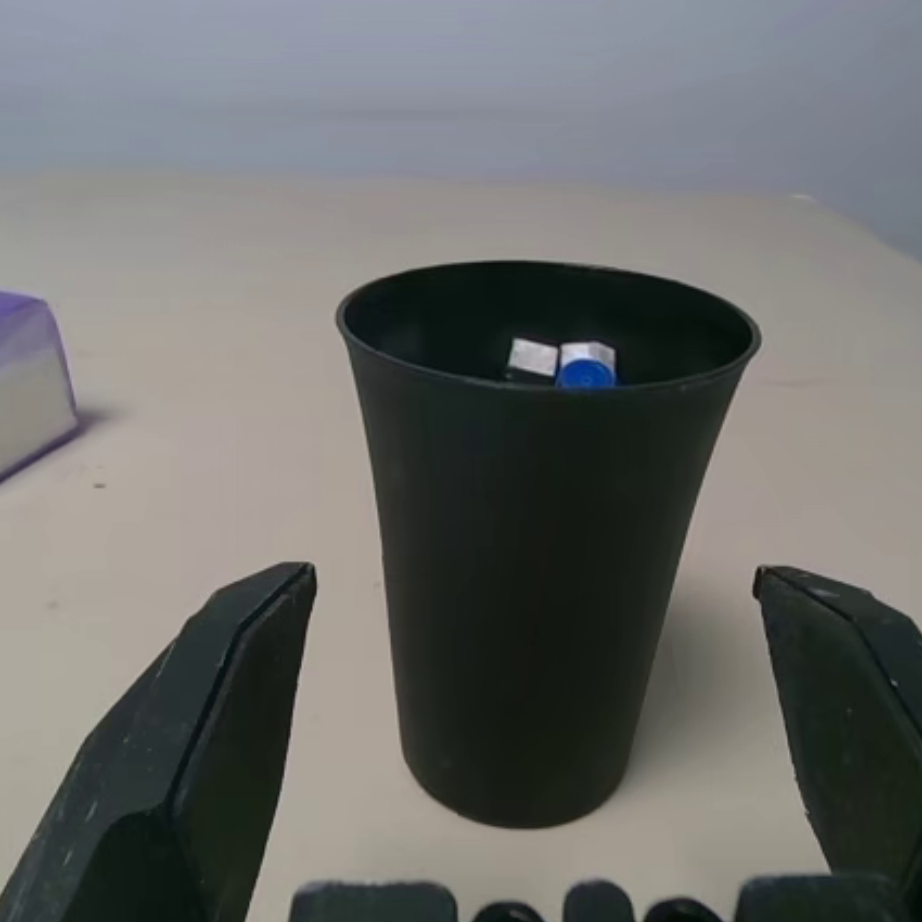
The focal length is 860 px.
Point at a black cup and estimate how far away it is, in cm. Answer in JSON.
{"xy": [536, 504], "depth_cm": 15.4}
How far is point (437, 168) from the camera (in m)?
1.348
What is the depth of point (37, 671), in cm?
25.0
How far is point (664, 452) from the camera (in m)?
0.152
